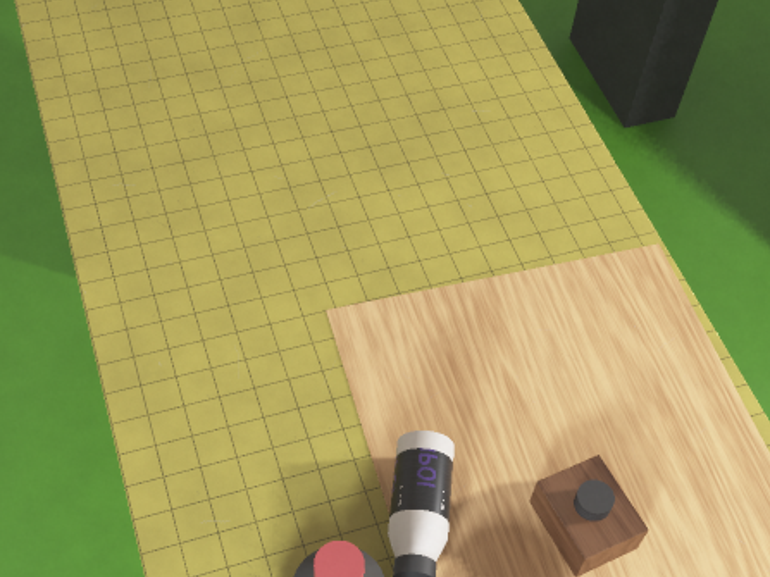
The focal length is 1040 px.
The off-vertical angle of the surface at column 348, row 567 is 90 deg.
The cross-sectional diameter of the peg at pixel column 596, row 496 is 3 centimetres.
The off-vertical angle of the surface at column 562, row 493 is 90 deg.
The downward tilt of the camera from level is 53 deg.
